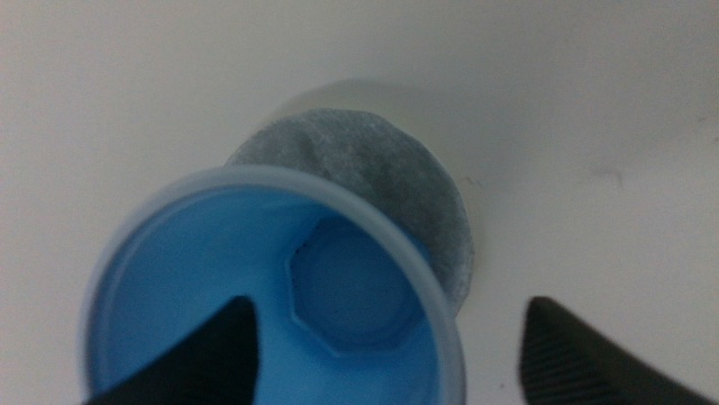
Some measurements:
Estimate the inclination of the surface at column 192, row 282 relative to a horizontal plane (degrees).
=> 53
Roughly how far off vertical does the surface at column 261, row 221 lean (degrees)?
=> 54
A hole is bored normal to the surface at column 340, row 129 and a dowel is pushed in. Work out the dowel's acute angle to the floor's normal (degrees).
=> 26
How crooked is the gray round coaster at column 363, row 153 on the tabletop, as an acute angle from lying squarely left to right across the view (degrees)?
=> 32
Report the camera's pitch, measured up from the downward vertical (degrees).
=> 12
